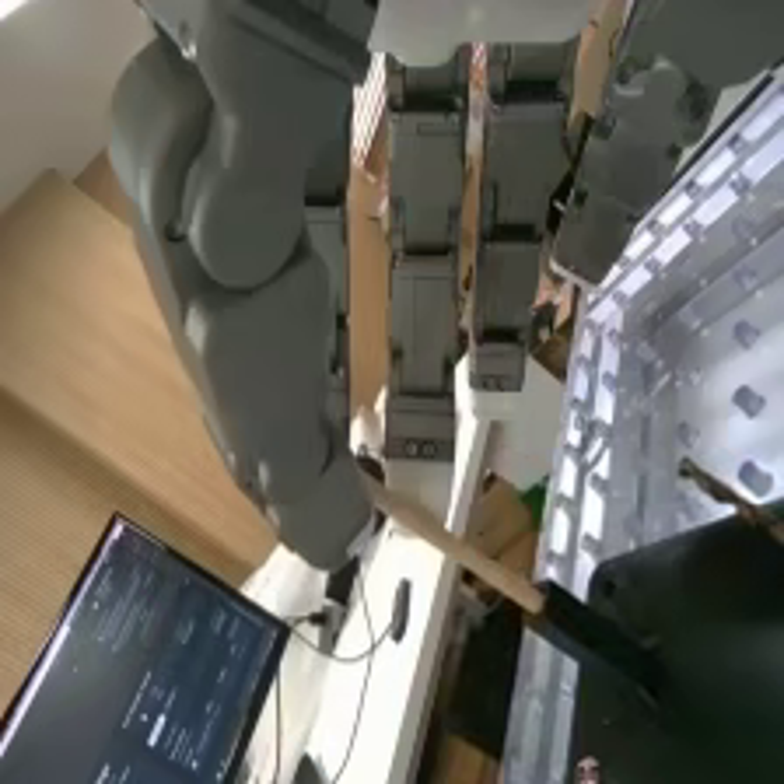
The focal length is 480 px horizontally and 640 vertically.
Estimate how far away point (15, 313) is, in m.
2.28
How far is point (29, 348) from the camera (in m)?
2.27
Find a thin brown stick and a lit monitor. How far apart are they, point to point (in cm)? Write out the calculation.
Thin brown stick: at (733, 495), depth: about 8.8 cm
Lit monitor: at (141, 656), depth: about 72.8 cm
Difference in the image plane: about 53.9 cm
Depth difference = 72.8 - 8.8 = 64.0 cm
Straight-line distance = sqrt(difference in the image plane^2 + depth difference^2) = sqrt(53.9^2 + 64.0^2) = 83.7 cm
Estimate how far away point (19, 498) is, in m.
2.22
